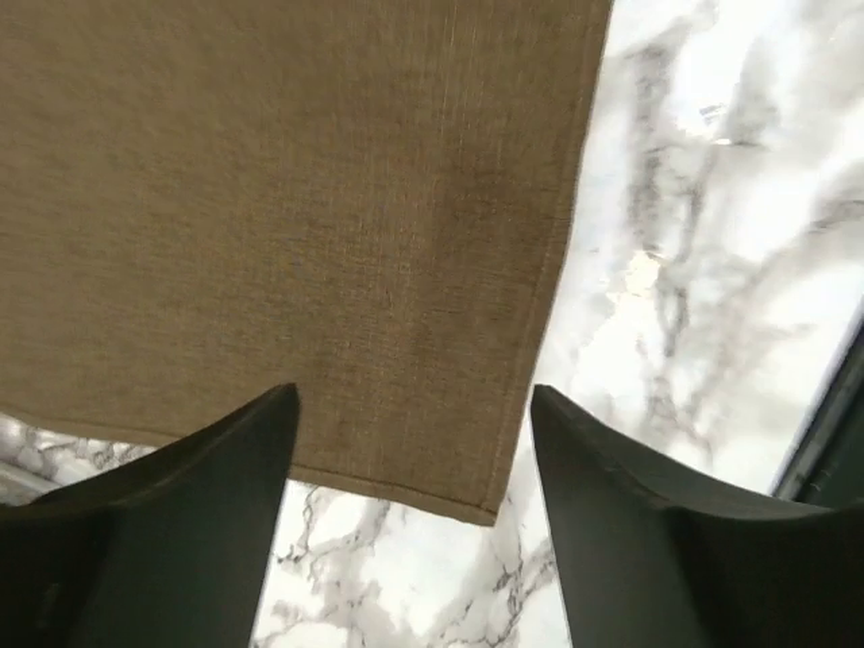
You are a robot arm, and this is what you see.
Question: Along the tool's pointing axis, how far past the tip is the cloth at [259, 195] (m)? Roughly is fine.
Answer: 0.11 m

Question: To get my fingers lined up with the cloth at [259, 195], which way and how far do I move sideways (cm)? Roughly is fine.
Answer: left 7 cm

